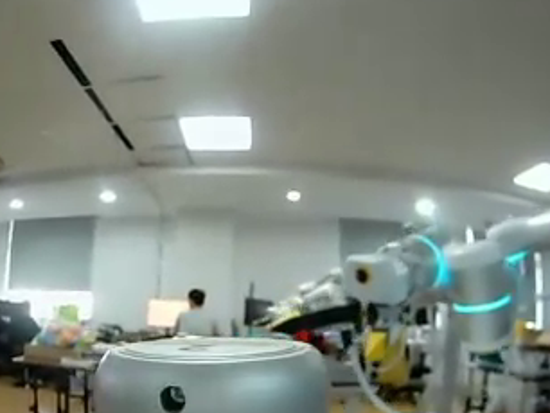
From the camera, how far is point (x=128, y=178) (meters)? 4.06
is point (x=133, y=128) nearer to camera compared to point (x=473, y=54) No.
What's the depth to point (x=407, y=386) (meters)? 3.99
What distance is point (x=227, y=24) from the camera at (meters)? 2.10
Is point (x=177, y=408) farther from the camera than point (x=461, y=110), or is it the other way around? point (x=461, y=110)
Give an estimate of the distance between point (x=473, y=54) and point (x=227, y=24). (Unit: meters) 1.57
